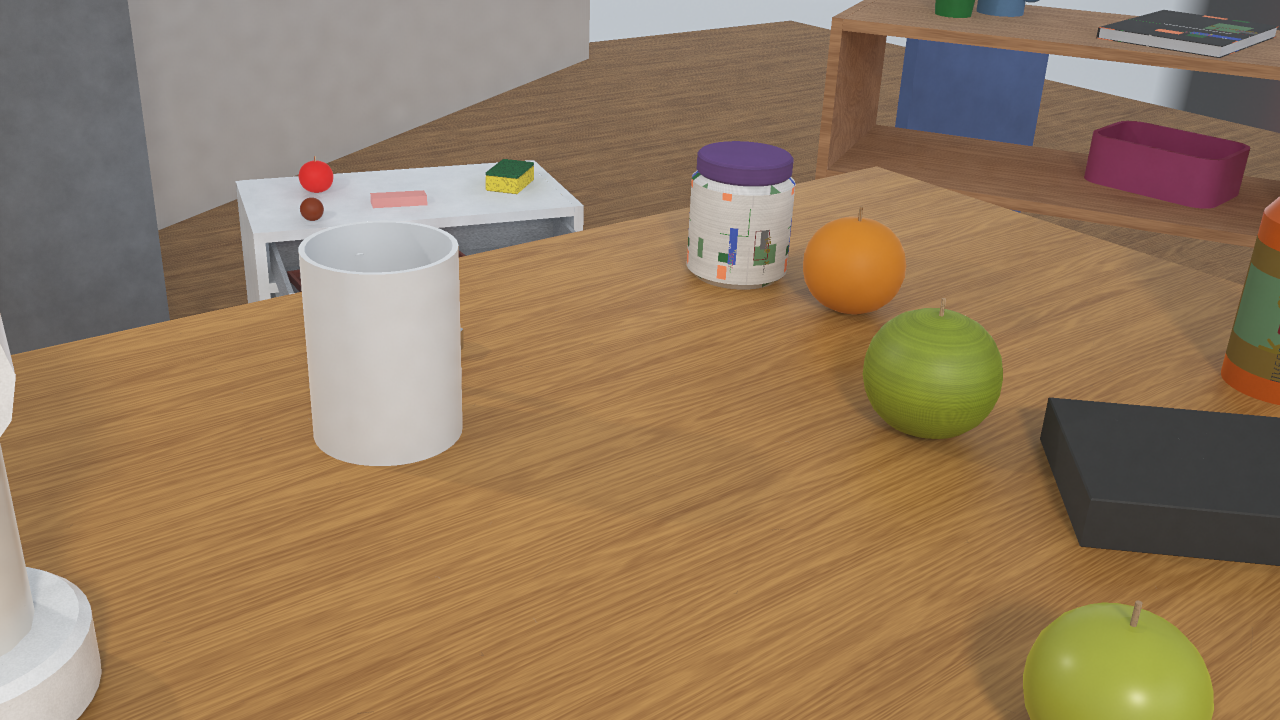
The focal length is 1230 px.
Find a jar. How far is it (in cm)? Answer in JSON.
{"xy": [740, 214], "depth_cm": 88.1}
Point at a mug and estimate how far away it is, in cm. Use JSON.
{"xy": [383, 340], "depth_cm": 62.8}
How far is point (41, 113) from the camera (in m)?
2.223
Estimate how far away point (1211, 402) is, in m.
0.772
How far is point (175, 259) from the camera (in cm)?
318.7
